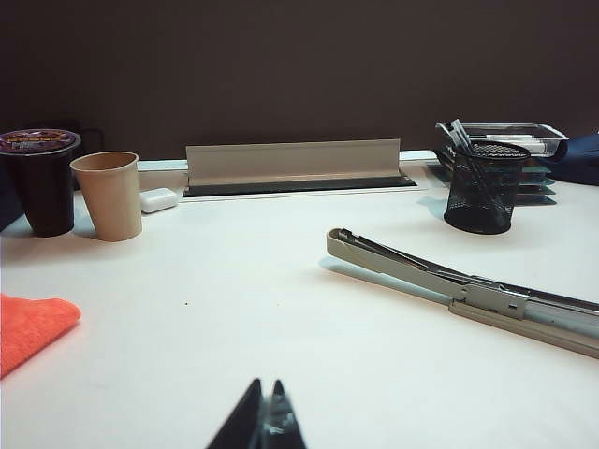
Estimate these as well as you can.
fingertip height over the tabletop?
I'd estimate 17.1 centimeters.
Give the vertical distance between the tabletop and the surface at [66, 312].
It's 2.0 centimeters up.
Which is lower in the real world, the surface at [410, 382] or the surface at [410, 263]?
The surface at [410, 382] is lower.
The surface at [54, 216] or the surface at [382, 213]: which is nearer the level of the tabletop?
It's the surface at [382, 213].
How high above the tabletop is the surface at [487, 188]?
It's 5.9 centimeters up.
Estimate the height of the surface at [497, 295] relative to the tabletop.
It's 2.7 centimeters up.
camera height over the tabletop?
It's 24.6 centimeters up.
